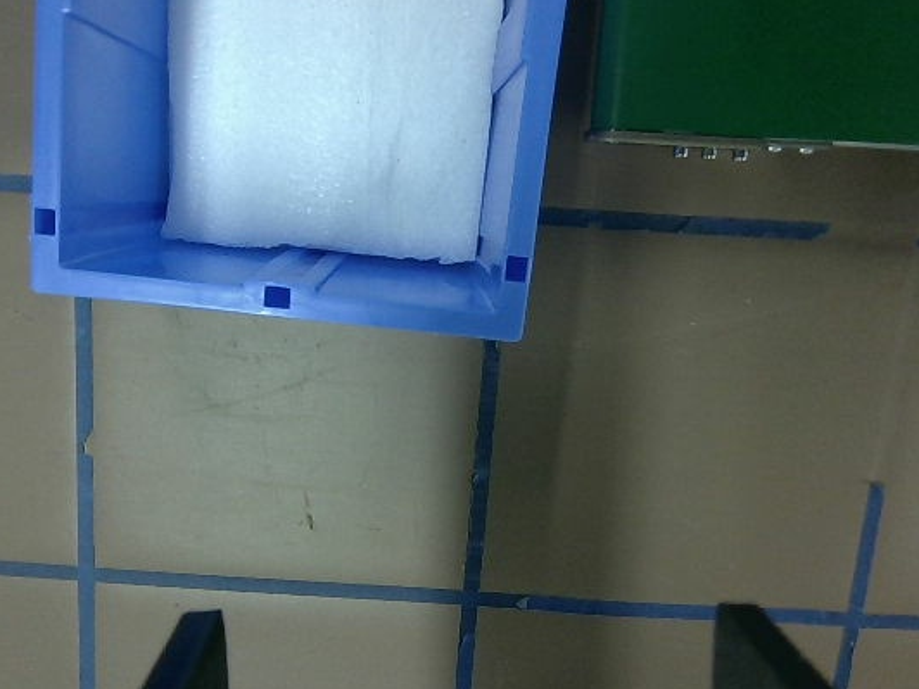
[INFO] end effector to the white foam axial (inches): 10.4
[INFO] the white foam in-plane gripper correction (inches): left 1.9, then up 7.0
